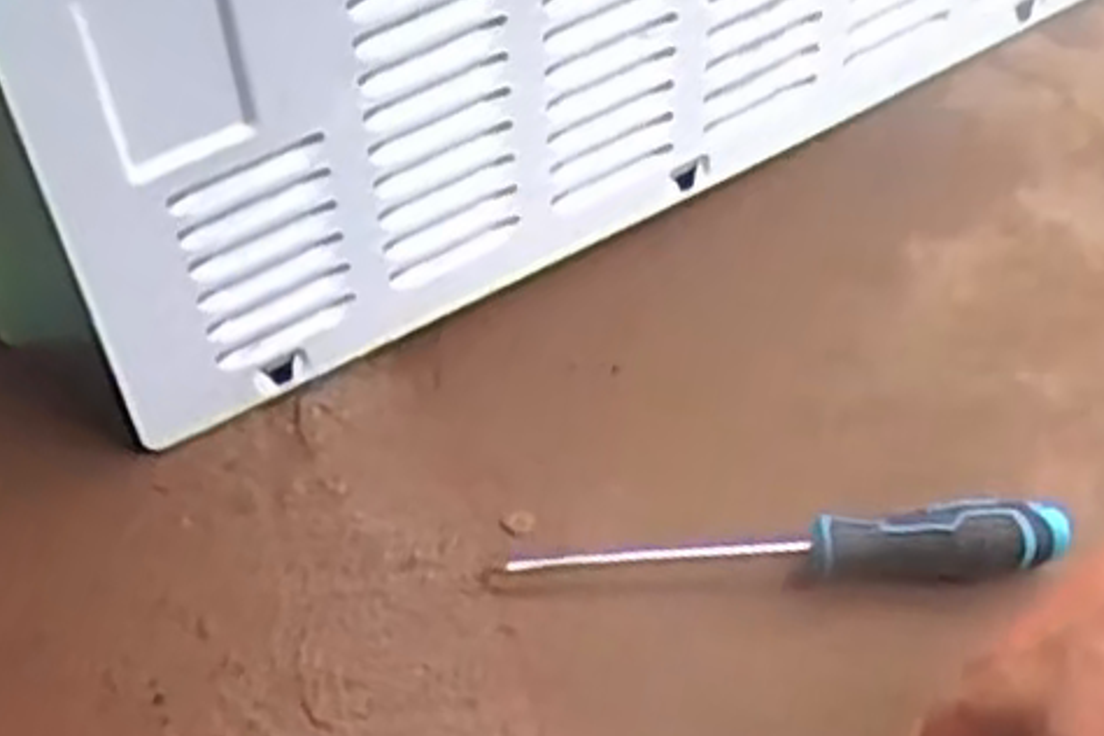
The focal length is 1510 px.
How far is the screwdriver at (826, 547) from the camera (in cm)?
67.3
